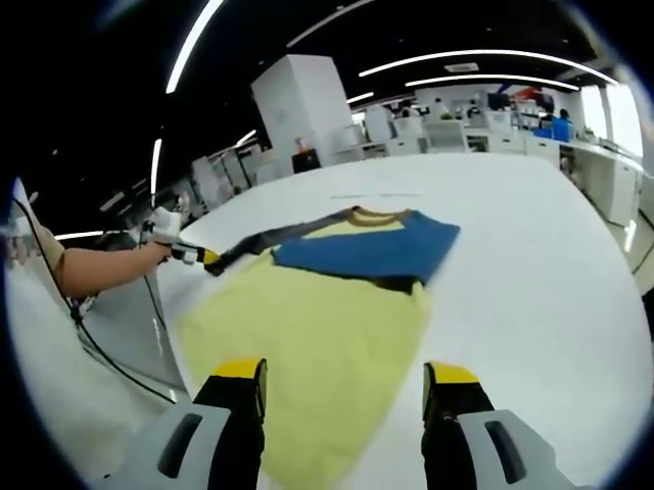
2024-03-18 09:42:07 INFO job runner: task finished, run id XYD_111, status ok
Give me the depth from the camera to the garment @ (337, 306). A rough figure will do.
~24 centimetres.

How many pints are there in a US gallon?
There are eight pints in a US gallon.

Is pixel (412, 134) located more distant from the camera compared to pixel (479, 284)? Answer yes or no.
Yes.

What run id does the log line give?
XYD_111

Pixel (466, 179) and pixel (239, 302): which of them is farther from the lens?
Pixel (466, 179).

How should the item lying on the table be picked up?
Gently pinch the fabric by an edge.

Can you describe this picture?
A two-jawed gripper with yellow tips faces a yellow and blue shirt on a white table, while someone at the left holds another gripper at the end of a sleeve in a large, bright workspace.

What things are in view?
There is a shirt, a white table, grippers with yellow tips, a person's arm, cables, ceiling lights, a white pillar and some desks in the background.

